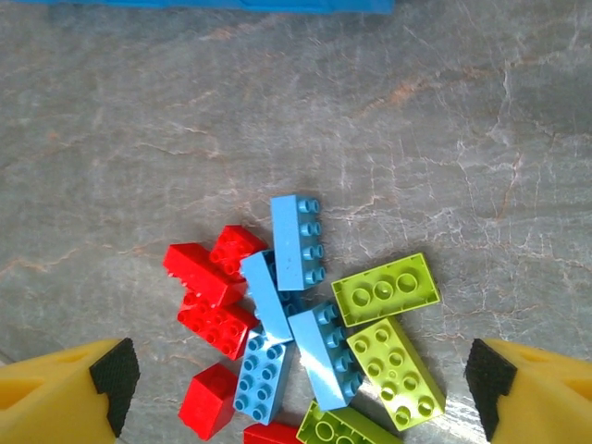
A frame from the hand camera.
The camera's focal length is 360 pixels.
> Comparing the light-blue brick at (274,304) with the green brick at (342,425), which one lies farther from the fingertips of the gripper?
the green brick
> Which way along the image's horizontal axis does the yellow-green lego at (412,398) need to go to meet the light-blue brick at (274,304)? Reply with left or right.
left
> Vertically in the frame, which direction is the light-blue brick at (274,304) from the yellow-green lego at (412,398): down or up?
up
